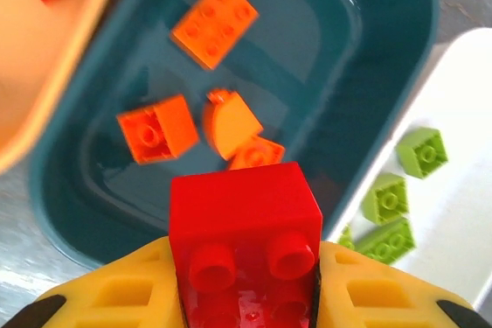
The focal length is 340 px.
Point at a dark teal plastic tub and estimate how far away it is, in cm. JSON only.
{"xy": [389, 54], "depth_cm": 24.1}
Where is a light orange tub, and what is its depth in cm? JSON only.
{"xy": [22, 98], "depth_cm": 19.7}
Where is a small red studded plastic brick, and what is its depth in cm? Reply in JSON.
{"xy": [240, 220], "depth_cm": 7.0}
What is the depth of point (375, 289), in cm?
6.8
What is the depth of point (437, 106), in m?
0.305
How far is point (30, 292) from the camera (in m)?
0.218
